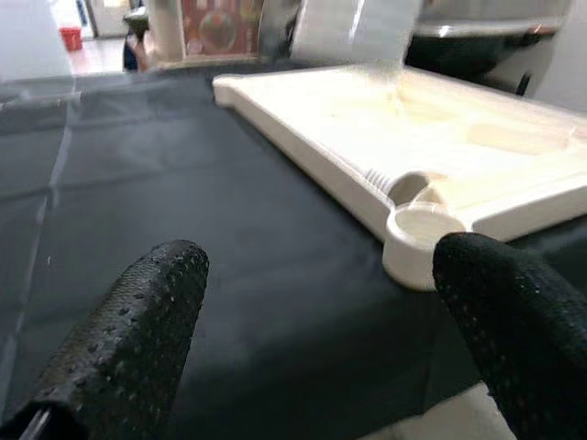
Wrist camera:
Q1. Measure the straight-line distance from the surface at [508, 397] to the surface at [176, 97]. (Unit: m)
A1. 0.676

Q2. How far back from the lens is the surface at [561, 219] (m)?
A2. 0.350

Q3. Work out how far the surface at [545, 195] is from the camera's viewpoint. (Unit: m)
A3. 0.326

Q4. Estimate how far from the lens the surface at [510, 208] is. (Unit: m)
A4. 0.307

